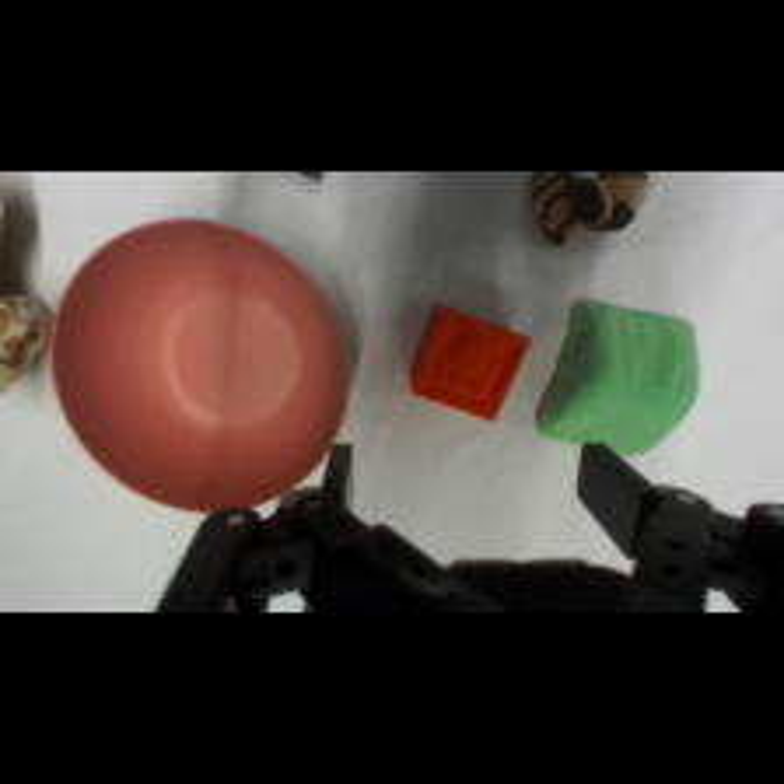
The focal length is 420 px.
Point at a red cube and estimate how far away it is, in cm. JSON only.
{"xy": [470, 362], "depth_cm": 25.6}
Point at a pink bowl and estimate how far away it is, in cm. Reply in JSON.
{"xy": [197, 365], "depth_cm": 30.5}
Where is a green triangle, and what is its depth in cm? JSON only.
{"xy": [621, 376], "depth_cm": 25.4}
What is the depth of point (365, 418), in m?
0.316
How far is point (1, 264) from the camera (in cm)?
29.5
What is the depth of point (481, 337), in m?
0.252
